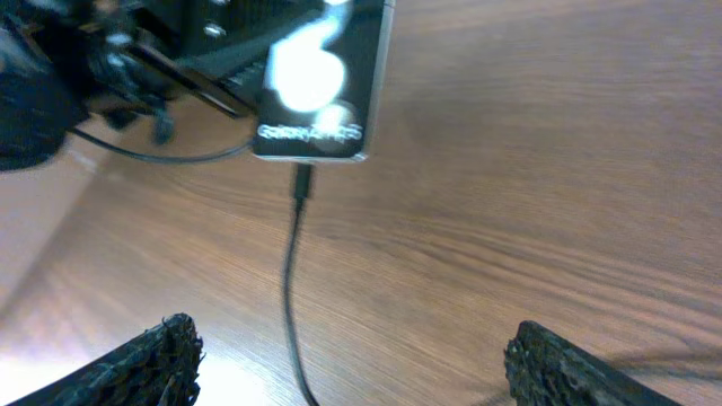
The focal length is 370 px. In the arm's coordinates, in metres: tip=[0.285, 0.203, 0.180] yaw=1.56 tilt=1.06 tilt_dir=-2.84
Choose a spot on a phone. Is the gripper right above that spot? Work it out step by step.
Phone: at (327, 61)
Where the gripper would land: (498, 392)
Gap right in the picture ≈ -0.027 m
Gap up in the picture ≈ 0.143 m
Picture right, in the arm's axes = (cos(yaw), sin(yaw)) = (cos(1.56), sin(1.56)) = (0.011, 1.000)
Picture up, in the arm's axes = (-sin(yaw), cos(yaw)) = (-1.000, 0.011)
Move = gap right × picture right + gap up × picture up = -0.027 × (0.011, 1.000) + 0.143 × (-1.000, 0.011) = (-0.143, -0.025) m
Goal = tip + move = (0.285, 0.203) + (-0.143, -0.025) = (0.142, 0.178) m
Length of the move = √((-0.143)² + (-0.025)²) = 0.145 m
Lined up (within 0.02 m)? 0.145 ≥ 0.02, so no
